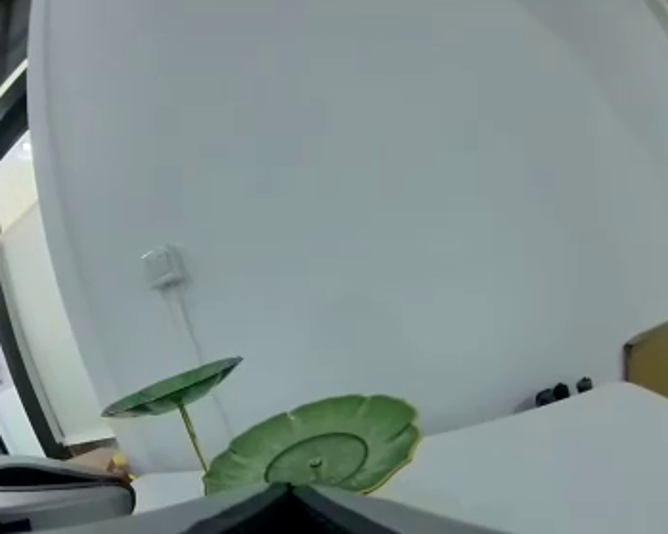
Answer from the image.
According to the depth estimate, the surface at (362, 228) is 626mm from the camera.
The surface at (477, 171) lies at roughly 631mm from the camera.
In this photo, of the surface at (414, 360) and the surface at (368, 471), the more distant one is the surface at (414, 360).
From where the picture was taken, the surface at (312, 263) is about 623mm away.
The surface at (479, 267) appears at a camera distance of 616mm.
